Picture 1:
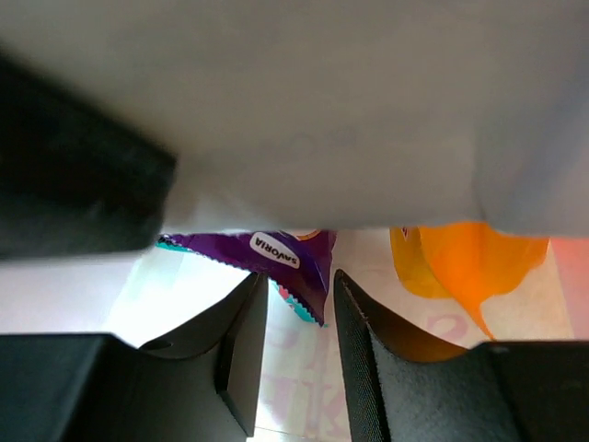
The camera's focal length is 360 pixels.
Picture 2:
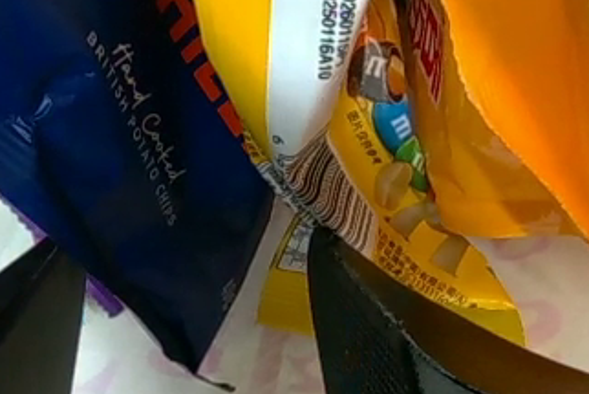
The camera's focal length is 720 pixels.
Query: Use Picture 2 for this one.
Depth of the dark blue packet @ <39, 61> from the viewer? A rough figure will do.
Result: Around 0.12 m.
